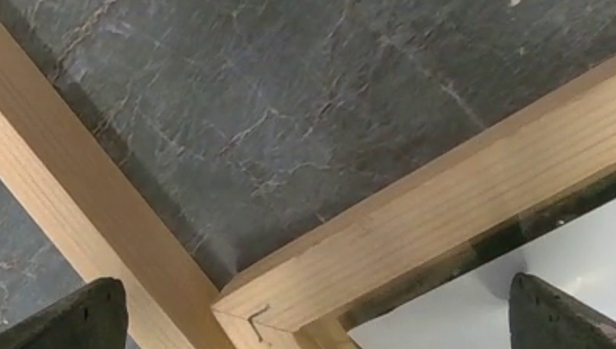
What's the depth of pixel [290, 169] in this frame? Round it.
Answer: 16cm
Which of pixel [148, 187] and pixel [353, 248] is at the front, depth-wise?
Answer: pixel [353, 248]
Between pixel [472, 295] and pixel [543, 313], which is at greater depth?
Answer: pixel [472, 295]
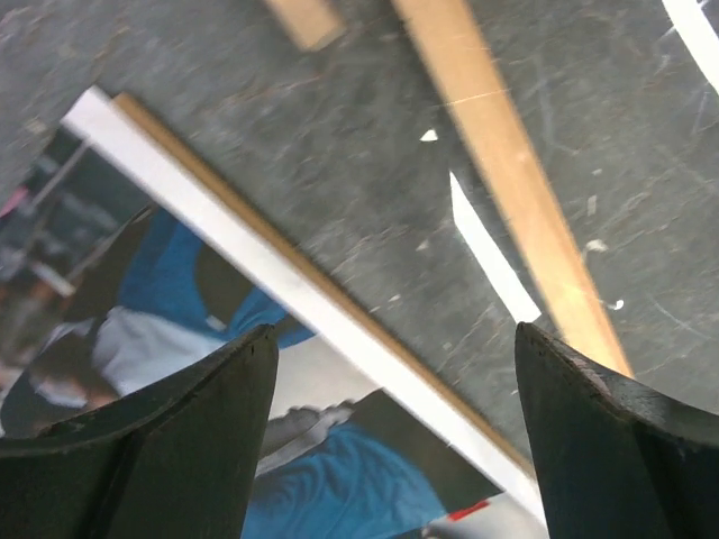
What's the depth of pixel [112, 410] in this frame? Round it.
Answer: 9cm
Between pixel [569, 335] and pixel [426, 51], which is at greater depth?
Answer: pixel [569, 335]
